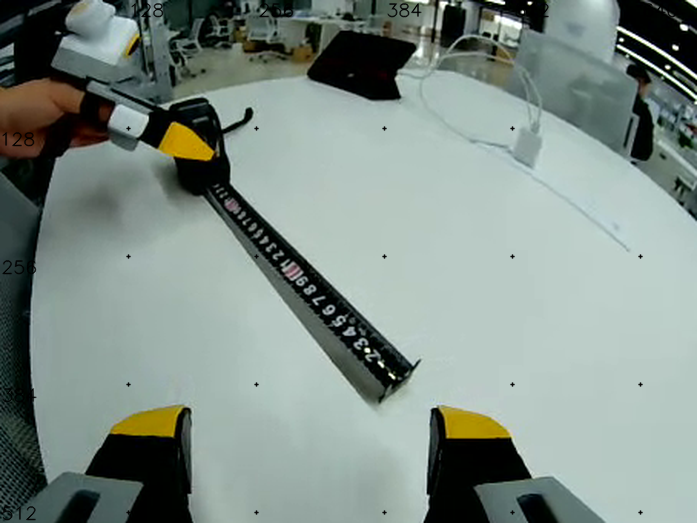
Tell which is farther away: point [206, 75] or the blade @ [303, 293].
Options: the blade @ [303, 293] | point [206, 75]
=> point [206, 75]
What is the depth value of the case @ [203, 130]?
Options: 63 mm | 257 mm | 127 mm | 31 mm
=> 257 mm
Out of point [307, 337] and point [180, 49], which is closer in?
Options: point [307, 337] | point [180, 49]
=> point [307, 337]
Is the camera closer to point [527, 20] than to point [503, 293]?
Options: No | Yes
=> No
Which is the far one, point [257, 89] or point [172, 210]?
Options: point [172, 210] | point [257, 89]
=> point [257, 89]
